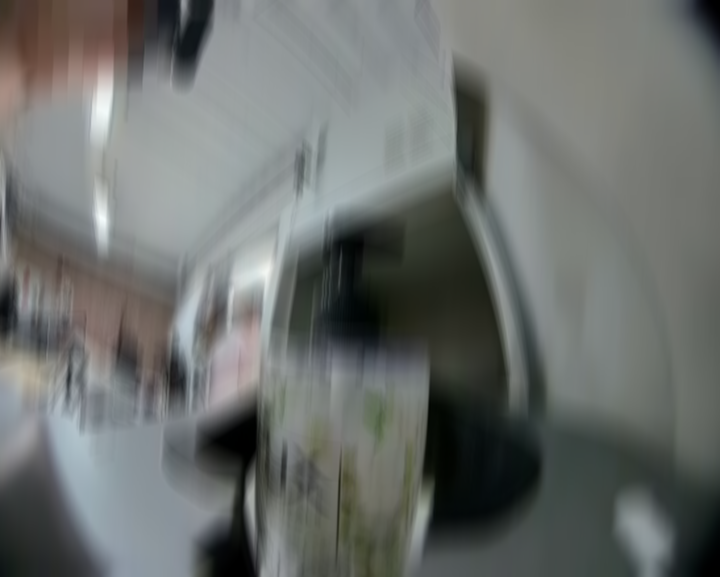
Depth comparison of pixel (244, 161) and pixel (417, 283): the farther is pixel (244, 161).
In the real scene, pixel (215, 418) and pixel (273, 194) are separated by 200.3 cm, point to point.
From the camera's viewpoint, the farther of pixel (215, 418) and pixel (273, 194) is pixel (273, 194).
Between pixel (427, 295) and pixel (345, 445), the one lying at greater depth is pixel (427, 295).
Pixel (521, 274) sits 10.2 cm from the camera.
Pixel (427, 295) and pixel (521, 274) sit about 39.9 cm from each other.
